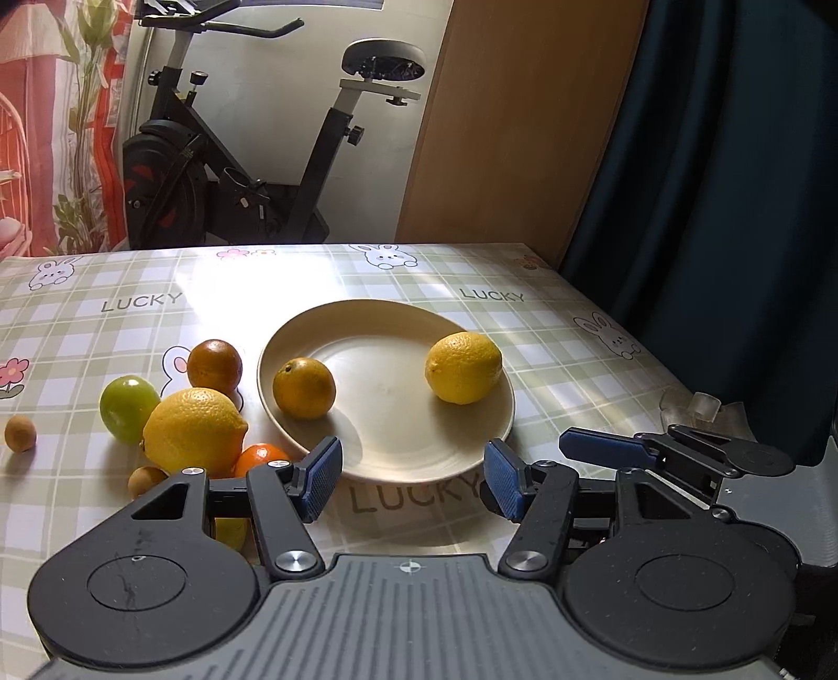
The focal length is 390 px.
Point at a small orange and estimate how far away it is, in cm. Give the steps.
Location: (304, 388)
Edge pixels: (299, 357), (308, 420)
Apparent size = sqrt((308 - 299)^2 + (420 - 357)^2) = 64 px
True size: about 4.2 cm
Depth = focal length * true size / apparent size = 390 * 4.2 / 64 = 25.6 cm
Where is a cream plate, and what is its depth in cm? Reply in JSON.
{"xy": [419, 461], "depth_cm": 25.9}
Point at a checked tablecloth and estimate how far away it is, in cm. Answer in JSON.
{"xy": [550, 366], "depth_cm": 38.4}
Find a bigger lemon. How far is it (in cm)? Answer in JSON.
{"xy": [193, 431], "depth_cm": 18.6}
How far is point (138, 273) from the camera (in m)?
0.364
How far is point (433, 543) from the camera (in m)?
0.217
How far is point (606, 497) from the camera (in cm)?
9.3
